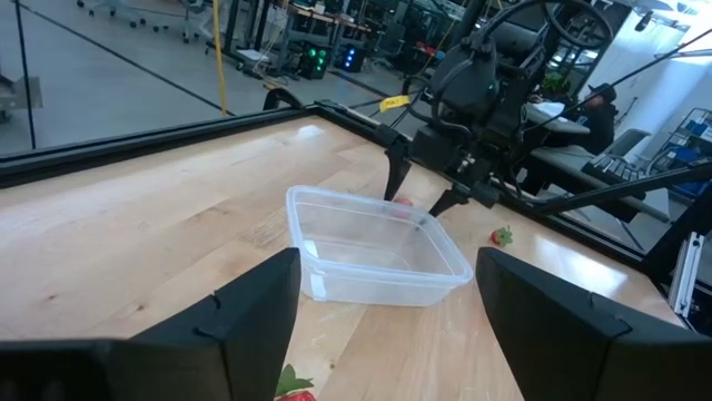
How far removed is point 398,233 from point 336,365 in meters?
0.185

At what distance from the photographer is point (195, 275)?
0.290 meters

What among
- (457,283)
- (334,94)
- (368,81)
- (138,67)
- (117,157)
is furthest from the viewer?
(368,81)

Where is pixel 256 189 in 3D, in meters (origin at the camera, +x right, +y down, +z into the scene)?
(-0.123, -0.017, 0.432)

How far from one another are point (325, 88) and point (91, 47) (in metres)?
2.091

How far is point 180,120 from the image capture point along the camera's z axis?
2358 mm

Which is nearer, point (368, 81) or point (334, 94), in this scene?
point (334, 94)

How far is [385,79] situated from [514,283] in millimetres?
4445

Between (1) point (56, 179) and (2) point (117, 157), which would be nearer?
(1) point (56, 179)

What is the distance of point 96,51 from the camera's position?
2903 millimetres

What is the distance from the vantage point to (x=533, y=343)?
7.8cm

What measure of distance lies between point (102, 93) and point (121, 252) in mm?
2612

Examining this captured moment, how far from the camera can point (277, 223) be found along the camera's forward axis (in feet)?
1.284

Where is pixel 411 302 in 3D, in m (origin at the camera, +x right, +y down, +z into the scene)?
(0.050, 0.094, 0.343)

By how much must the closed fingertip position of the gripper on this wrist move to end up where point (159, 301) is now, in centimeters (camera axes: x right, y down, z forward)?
(-15.4, 5.1, 14.9)

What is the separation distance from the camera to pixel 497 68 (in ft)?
1.330

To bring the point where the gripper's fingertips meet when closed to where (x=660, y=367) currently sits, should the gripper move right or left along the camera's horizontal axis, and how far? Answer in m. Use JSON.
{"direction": "right", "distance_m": 0.031}

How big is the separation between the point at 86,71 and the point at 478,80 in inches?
120.46

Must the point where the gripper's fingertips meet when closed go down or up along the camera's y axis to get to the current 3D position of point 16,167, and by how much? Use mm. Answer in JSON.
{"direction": "up", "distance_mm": 49}

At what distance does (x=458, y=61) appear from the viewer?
375mm

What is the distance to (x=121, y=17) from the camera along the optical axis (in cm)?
394.1

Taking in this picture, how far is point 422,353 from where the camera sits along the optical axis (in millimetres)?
301

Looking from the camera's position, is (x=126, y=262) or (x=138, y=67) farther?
(x=138, y=67)

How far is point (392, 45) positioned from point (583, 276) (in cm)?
419.8

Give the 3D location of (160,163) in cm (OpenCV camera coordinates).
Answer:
(-22.6, -4.7, 40.9)

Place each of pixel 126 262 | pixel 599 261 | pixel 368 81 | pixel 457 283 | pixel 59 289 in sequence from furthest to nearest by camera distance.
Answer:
pixel 368 81 → pixel 599 261 → pixel 457 283 → pixel 126 262 → pixel 59 289

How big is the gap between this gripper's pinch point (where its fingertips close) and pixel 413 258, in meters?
0.302
